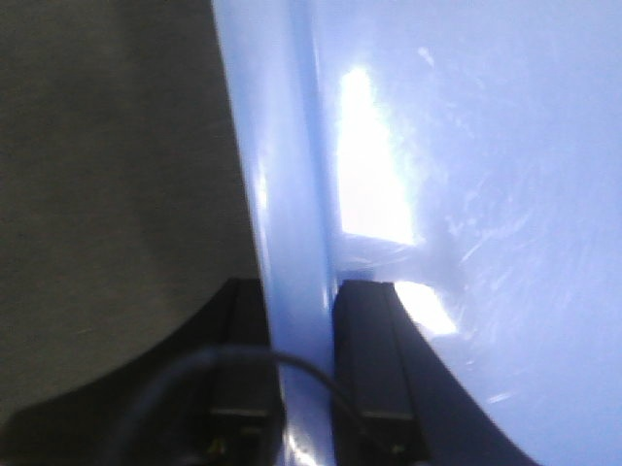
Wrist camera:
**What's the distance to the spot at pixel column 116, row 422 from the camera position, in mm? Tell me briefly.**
It's roughly 63 mm from the lens.

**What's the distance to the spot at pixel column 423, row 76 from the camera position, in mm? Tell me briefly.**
It's roughly 123 mm from the lens.

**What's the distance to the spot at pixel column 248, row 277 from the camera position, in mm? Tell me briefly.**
It's roughly 278 mm from the lens.

